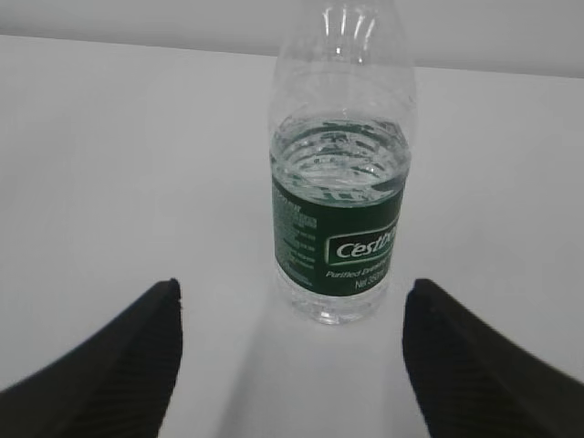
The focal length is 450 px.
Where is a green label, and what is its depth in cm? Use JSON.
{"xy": [333, 250], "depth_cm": 18.6}
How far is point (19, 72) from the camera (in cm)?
46.4
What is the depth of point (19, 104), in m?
0.411
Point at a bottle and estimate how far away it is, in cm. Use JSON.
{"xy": [341, 119], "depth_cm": 16.3}
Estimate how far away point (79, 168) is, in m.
0.333
